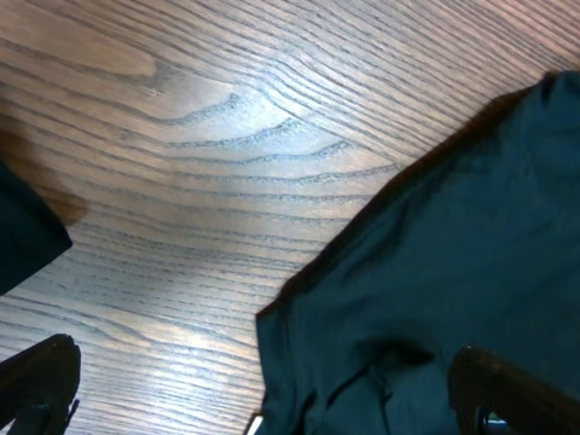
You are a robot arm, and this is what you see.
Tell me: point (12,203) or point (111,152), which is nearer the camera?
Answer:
point (12,203)
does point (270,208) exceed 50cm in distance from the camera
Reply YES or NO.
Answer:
NO
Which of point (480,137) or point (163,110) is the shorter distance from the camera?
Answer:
point (163,110)
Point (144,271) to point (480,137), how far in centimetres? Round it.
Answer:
20
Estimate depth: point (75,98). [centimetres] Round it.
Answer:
17
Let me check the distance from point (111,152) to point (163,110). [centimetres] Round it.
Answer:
3
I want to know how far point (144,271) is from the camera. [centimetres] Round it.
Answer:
19
